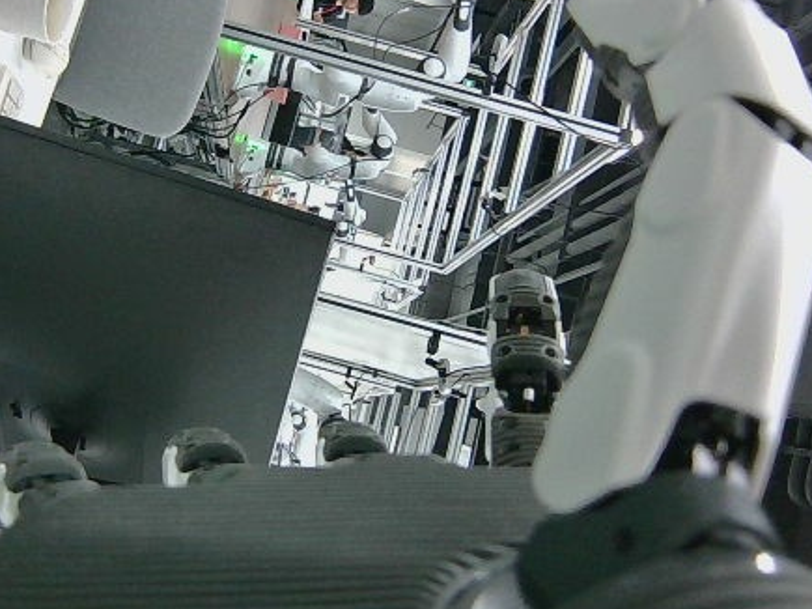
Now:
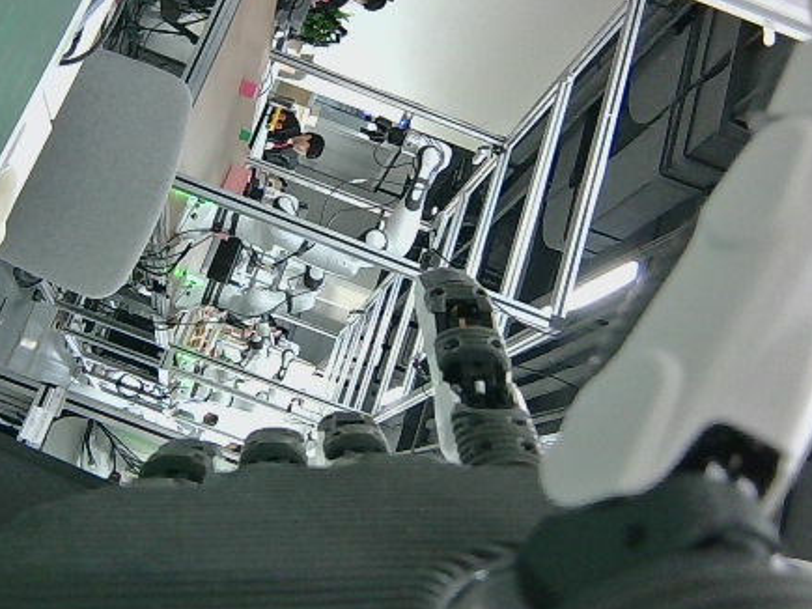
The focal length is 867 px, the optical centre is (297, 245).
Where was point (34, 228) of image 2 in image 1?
[94, 72]
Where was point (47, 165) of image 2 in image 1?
[100, 8]
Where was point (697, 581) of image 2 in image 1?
on the gripper
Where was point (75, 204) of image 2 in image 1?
[132, 46]
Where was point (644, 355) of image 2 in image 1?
on the gripper
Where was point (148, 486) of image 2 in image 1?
on the gripper
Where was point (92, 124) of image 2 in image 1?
out of view
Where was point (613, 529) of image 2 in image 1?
on the gripper
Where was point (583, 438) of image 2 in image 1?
on the gripper
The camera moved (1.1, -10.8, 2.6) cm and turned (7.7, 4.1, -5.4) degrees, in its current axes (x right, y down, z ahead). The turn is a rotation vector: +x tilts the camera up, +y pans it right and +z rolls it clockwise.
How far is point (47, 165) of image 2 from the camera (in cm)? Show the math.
In image 1: (100, 8)
Lens distortion: small
Without the rotation = (100, 8) rotated by (-7.7, -4.1, 5.4) degrees = (58, 106)
Shift in y = 106 - 165 = -59 px
Pixels from centre = 106 - 245 = -139 px
Depth = (focal length * move down - pixels from centre * move ahead) / shift = (867 * (-10.8) - (-139) * 2.6) / (-59) = (-9363.6 - (-361.4)) / (-59) = -9002.2 / (-59) = 152.6 cm
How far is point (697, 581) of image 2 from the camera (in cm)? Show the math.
In image 1: it moves with the camera, so can't triangulate
Depth by eye ~ 8.0 cm
